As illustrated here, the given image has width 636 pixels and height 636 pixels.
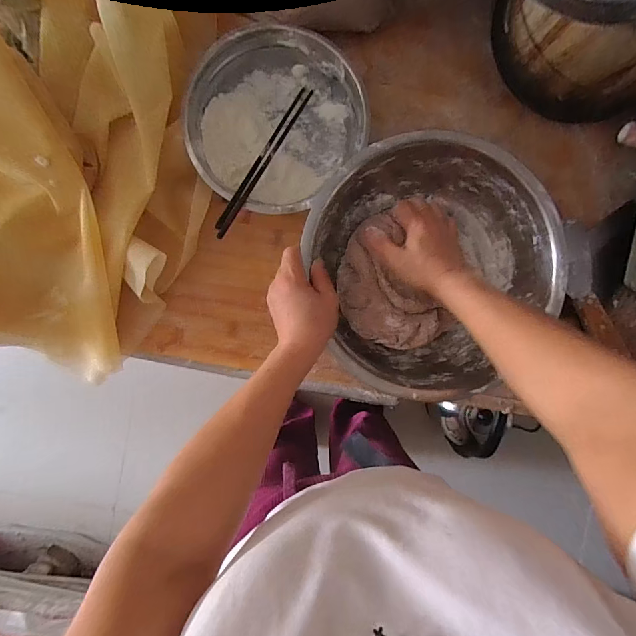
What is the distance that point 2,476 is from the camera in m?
1.254

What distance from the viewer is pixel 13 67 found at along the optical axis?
383 mm

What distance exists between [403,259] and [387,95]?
0.248m

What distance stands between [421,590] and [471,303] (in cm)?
25.9

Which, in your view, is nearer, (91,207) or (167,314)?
(91,207)

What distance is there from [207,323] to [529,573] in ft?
1.421

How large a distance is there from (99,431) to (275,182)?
1.194 meters

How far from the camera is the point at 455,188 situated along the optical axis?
0.500 metres

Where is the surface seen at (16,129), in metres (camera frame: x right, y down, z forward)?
(-0.313, -0.195, 0.395)

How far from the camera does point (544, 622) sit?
16.6 centimetres

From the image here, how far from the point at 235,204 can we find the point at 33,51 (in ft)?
0.974

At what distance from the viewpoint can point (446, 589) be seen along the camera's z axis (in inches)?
7.67

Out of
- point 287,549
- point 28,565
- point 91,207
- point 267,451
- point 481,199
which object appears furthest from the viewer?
point 28,565

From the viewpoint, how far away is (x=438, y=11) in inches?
20.07

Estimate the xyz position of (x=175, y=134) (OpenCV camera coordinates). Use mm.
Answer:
(-171, -219, 454)

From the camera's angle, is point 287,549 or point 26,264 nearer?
point 287,549

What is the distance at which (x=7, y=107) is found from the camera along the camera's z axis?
15.22 inches

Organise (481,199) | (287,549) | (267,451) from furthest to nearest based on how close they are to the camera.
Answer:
(481,199)
(267,451)
(287,549)

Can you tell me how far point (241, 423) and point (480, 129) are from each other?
1.599ft

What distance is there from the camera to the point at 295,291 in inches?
15.58

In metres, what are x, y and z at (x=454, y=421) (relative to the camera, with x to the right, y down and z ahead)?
(0.399, 0.304, 1.115)

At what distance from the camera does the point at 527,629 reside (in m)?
0.168

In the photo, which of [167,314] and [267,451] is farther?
[167,314]
